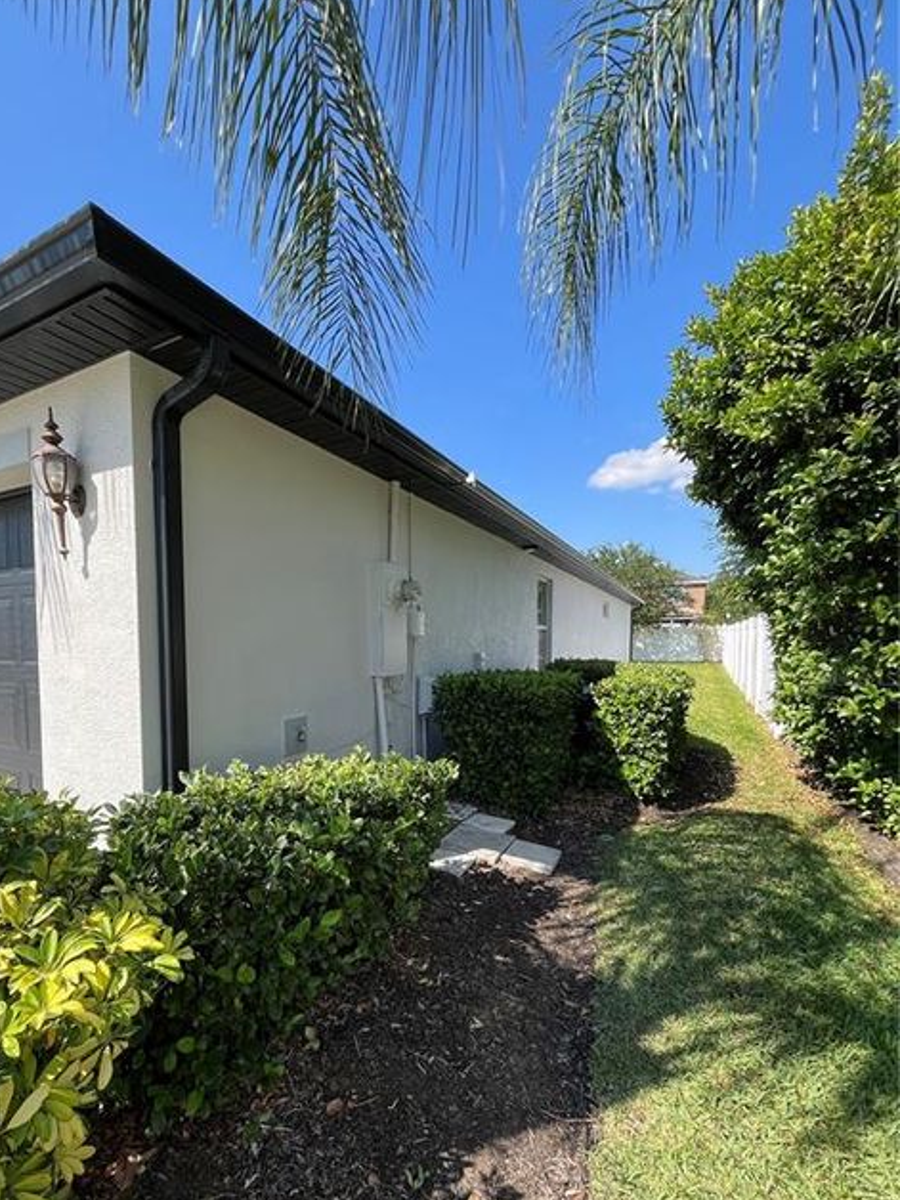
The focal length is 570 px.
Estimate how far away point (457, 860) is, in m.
4.39
